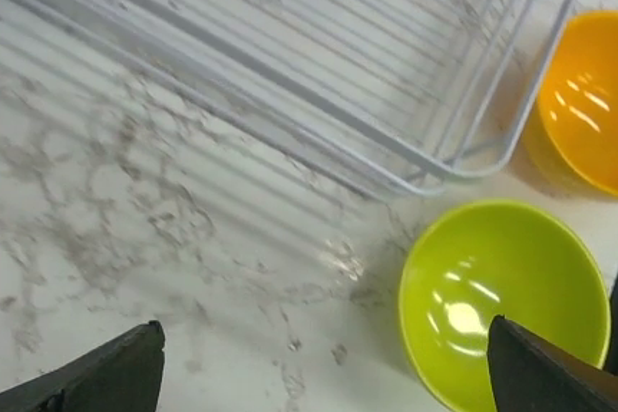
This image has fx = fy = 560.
How close are the fingertips to the dish rack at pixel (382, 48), distance-wise? 10.0 inches
